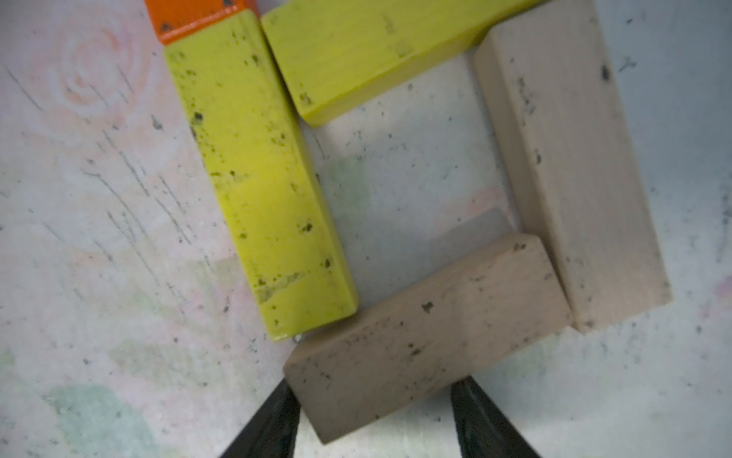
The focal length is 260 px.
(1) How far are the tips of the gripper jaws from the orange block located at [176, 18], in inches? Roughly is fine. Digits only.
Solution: 5
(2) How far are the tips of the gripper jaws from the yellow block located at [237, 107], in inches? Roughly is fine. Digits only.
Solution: 4
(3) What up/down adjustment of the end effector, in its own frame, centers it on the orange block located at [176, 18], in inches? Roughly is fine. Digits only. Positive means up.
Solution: 4
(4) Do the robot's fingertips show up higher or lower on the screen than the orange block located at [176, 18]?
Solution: lower
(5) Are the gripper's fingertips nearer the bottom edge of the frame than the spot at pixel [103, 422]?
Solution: no
